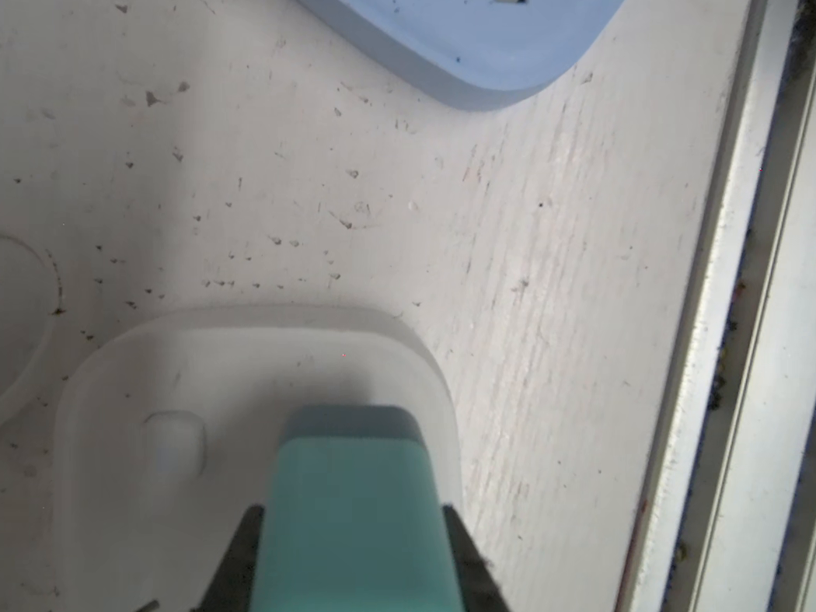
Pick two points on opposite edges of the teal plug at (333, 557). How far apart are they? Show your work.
Real size ≈ 2.6 cm
Endpoints: (256, 557), (455, 557)
Size in pixels = 455 − 256 = 199 px
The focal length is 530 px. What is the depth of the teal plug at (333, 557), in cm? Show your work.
Distance = focal length × real size / size in pixels = 530 × 2.6 / 199 = 6.9 cm
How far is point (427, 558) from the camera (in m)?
0.065
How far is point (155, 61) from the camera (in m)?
0.151
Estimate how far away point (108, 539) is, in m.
0.124
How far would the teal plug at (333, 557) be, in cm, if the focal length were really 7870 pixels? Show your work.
Distance = focal length × real size / size in pixels = 7870 × 2.6 / 199 = 102.8 cm
